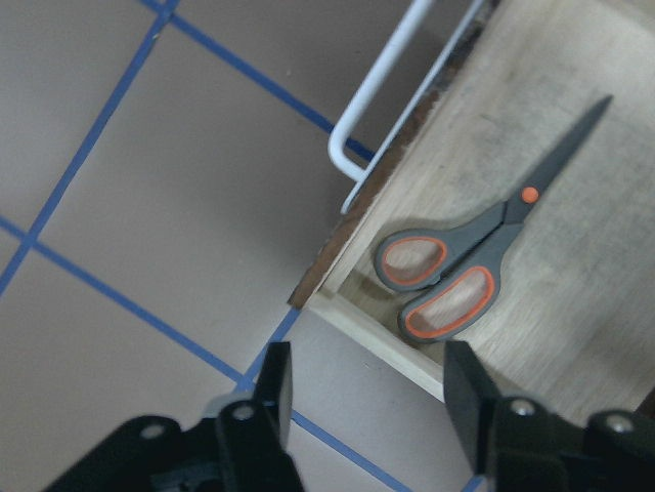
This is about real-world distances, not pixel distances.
Tell me the distance between the point at (378, 432) and the point at (453, 435). A rough figure will do.
About 3 inches apart.
what is distance of the point at (638, 331) to the camera
A rough figure will do.
13 inches or so.
How far does the camera sit from the point at (453, 435)? A rough figure will do.
17 inches from the camera.
